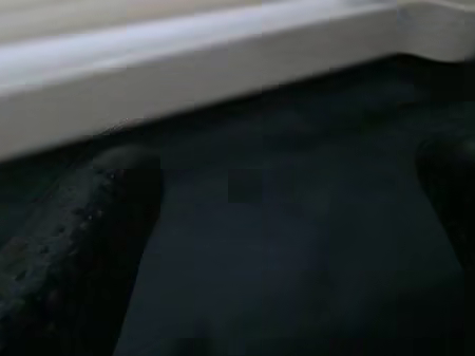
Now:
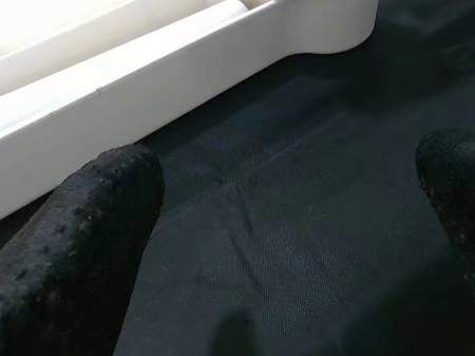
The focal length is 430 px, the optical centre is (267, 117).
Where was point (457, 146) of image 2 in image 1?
on the gripper
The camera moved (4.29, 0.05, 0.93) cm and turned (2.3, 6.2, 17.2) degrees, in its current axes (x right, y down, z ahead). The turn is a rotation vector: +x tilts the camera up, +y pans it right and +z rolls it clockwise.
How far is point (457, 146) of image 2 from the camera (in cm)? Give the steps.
Match in image 1: it moves with the camera, so can't triangulate
Estimated depth ≈ 8.8 cm
